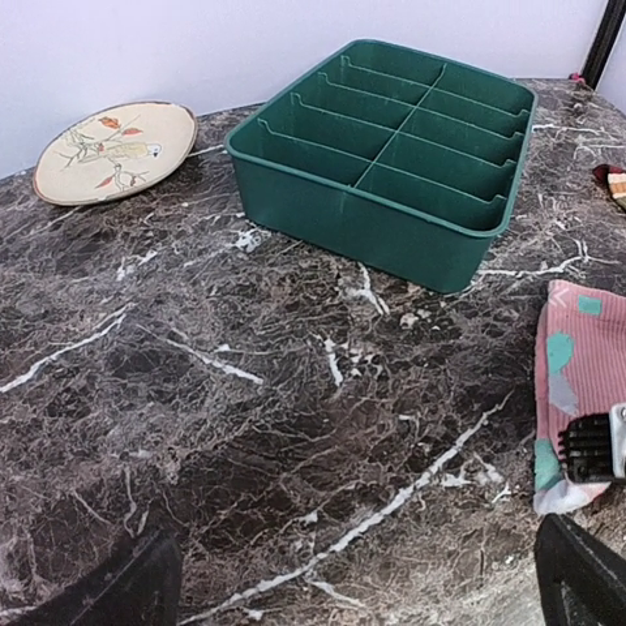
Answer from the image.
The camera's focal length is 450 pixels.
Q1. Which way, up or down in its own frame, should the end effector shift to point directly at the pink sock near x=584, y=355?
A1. It's down.

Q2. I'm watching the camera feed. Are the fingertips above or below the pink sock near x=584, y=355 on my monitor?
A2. The fingertips appear below the pink sock near x=584, y=355 in the picture.

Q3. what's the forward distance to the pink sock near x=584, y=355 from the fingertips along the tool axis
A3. Still 216 mm.

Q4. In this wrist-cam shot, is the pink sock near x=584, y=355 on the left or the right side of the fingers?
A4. Going by the photo, right.

